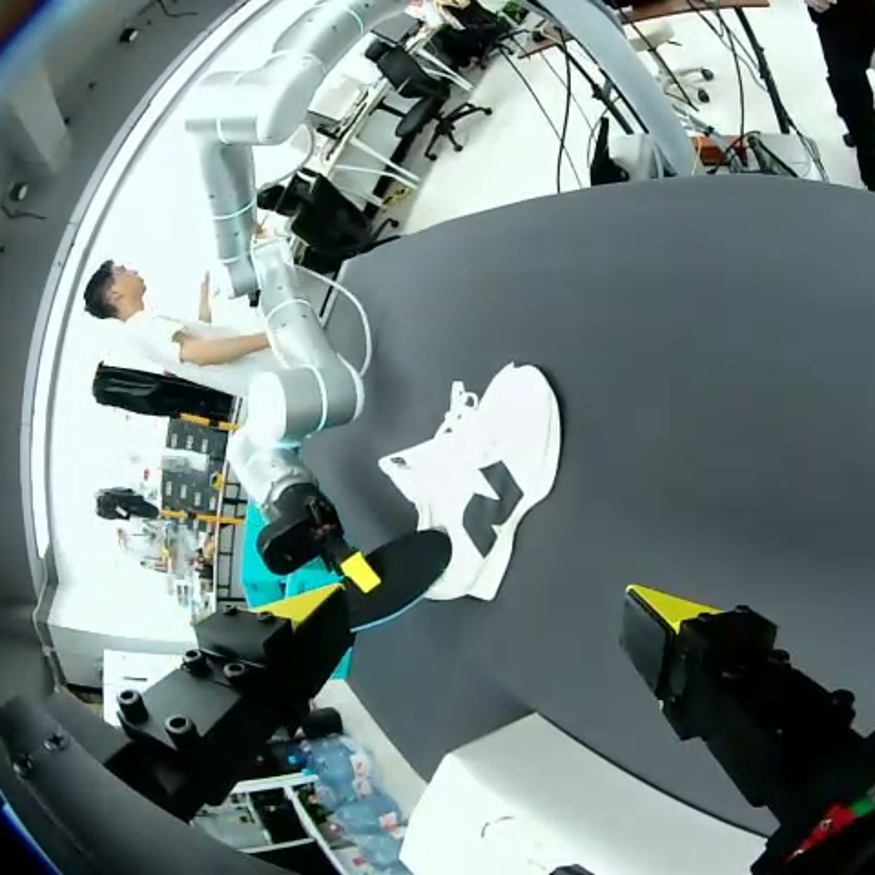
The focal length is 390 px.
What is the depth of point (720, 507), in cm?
29.6
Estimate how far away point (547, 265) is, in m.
0.483
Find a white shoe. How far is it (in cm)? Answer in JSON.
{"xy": [473, 482], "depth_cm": 39.6}
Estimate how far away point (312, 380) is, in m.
0.503
